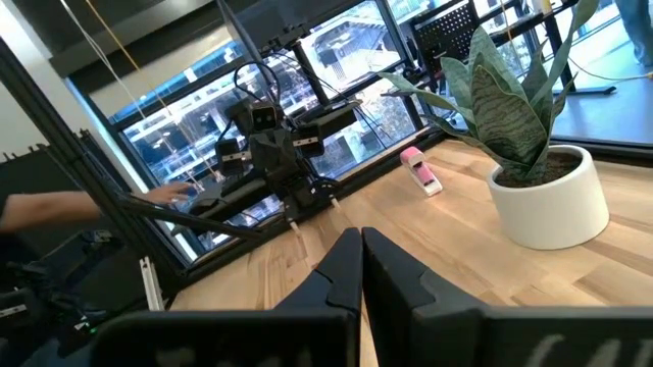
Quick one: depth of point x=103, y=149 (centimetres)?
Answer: 328.2 cm
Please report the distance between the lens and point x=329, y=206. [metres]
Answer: 0.764 m
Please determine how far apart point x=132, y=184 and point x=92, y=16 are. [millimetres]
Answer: 1679 mm
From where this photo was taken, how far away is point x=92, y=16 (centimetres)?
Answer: 322.6 cm
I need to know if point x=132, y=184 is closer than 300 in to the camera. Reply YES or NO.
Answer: YES
